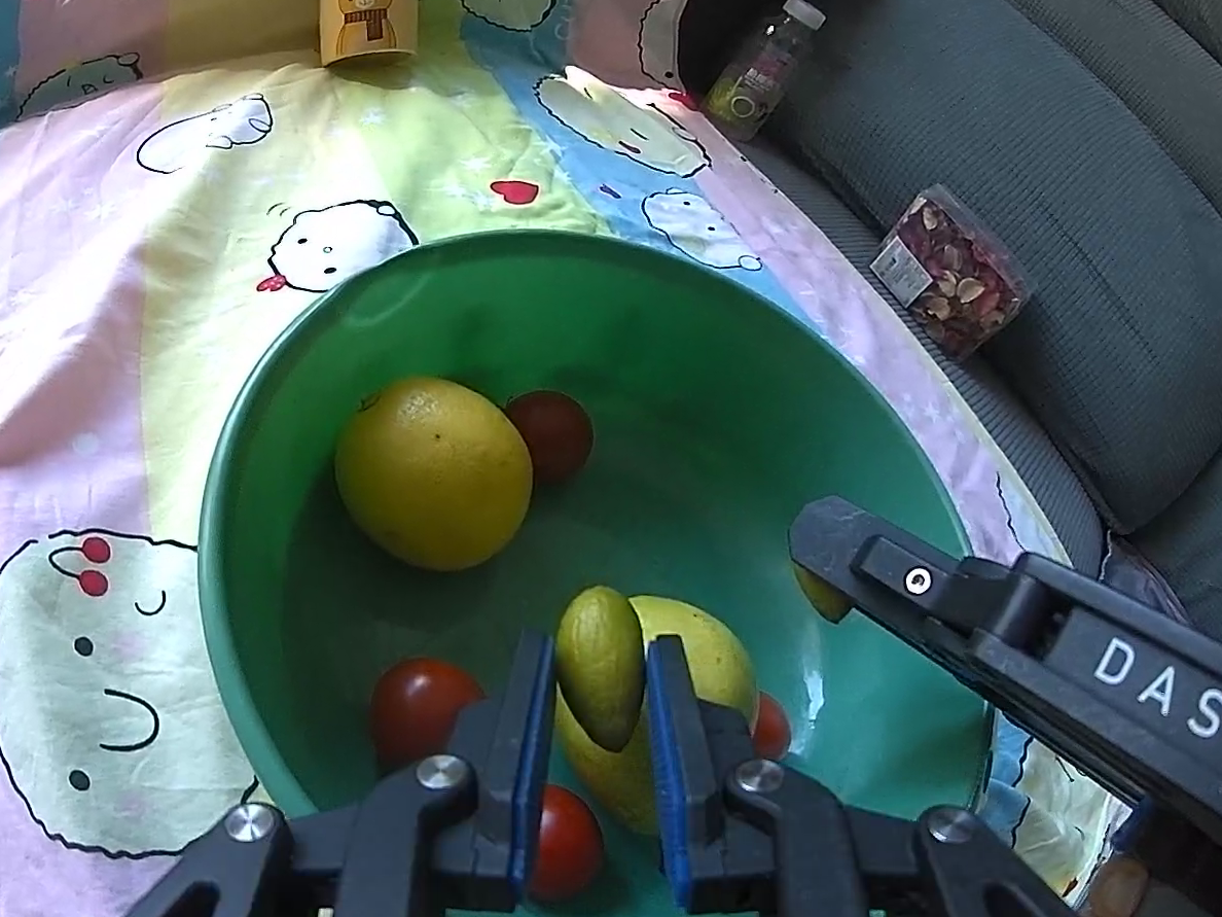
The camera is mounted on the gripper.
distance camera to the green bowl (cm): 22.5
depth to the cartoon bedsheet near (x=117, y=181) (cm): 20.7
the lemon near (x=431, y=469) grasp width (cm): 5.5
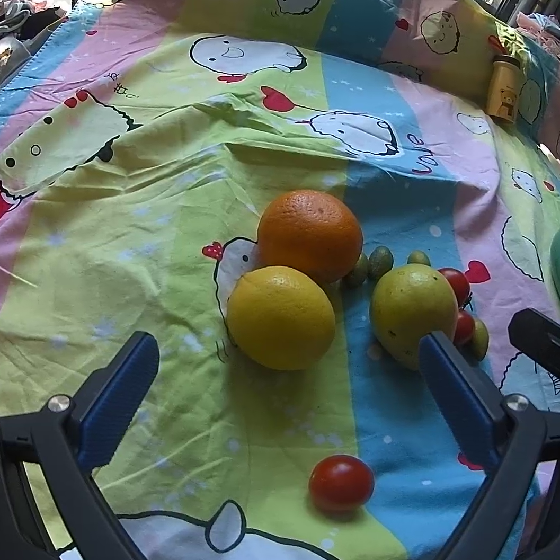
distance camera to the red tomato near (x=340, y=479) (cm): 12.0
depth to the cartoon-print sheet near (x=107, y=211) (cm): 20.1
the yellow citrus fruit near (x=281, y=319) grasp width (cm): 5.4
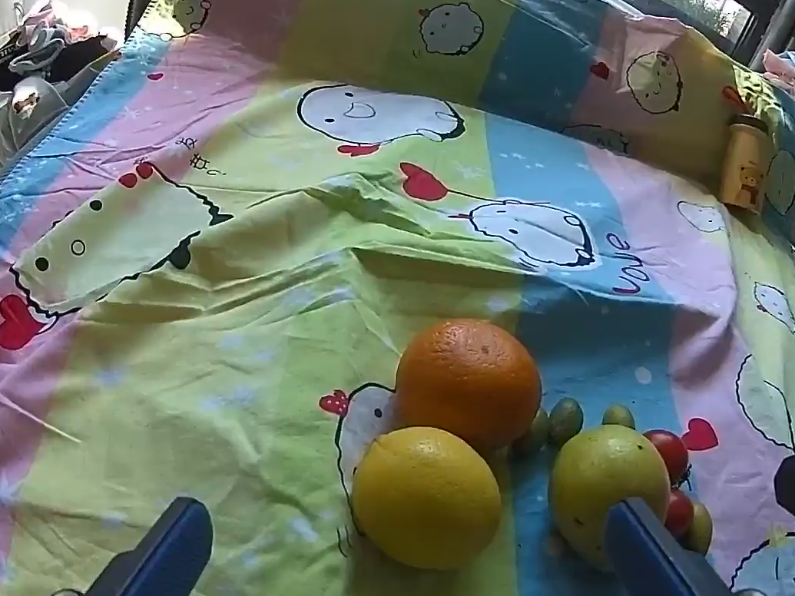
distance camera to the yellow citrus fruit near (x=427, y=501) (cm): 15.3
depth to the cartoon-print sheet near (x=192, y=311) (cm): 23.0
